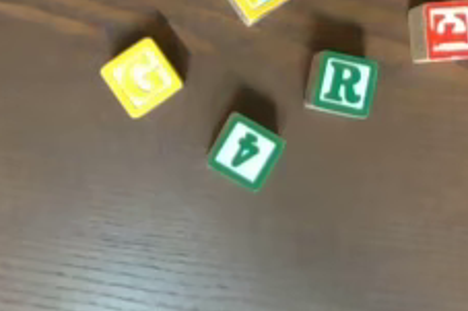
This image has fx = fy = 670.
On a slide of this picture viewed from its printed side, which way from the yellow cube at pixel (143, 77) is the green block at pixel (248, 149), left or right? Right
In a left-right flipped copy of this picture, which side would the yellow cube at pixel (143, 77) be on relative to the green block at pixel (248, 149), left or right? Right
